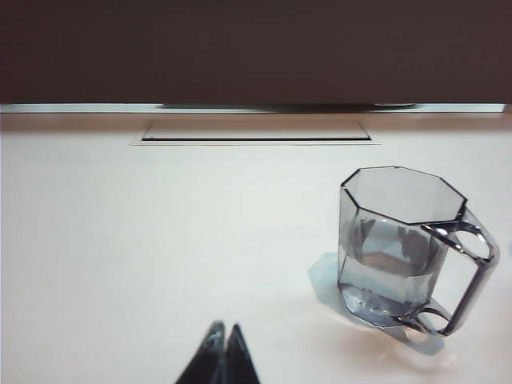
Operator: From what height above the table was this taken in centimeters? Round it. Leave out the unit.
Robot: 24
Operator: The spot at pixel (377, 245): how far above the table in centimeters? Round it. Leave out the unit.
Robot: 8
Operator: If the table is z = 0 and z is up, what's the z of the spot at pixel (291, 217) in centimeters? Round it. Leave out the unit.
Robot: 0
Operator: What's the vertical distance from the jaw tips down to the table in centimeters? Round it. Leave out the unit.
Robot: 16
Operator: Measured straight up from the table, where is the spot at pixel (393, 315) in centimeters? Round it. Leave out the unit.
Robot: 2
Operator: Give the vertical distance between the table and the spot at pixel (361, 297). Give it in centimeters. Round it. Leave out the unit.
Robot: 3
